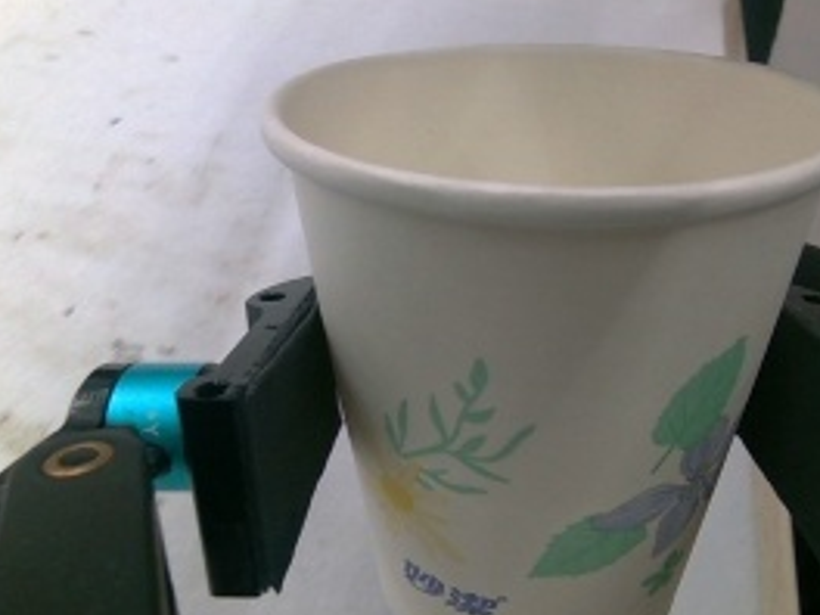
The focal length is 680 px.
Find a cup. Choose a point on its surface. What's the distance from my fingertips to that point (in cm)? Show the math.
Where the fingertips would meet: at (538, 353), depth ~ 11.2 cm
Cup: at (548, 330), depth ~ 6.3 cm
Ahead = object depth - fingertip depth = 6.3 - 11.2 = -4.9 cm
Right of the fingertips ~ -0.4 cm
Down from the fingertips ~ -0.5 cm
Distance = sqrt(ahead**2 + right**2 + down**2) = sqrt((-4.9)**2 + (-0.4)**2 + (-0.5)**2) = 4.9 cm
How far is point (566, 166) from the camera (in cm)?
10.7
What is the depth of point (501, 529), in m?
0.078
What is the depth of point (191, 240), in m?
0.190
